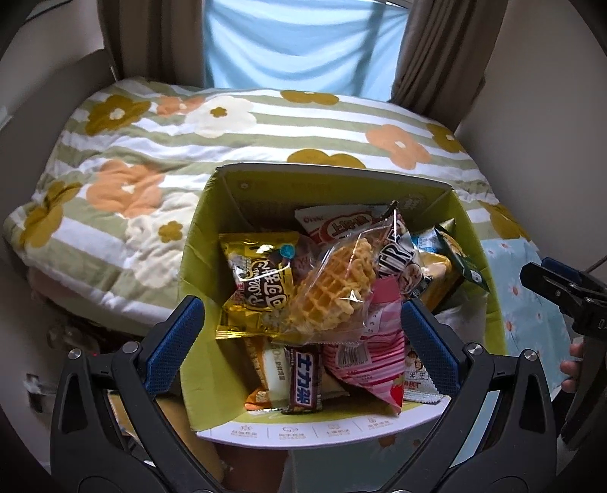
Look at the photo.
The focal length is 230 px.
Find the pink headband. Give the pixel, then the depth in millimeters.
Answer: No pink headband in view
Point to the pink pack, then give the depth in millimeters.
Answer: x=376, y=353, 183 mm
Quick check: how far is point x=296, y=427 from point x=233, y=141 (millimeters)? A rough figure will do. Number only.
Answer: 869
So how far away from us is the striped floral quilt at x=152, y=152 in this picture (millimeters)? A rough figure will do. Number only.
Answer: 687
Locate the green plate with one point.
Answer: Not visible
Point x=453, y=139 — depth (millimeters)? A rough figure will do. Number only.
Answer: 1079
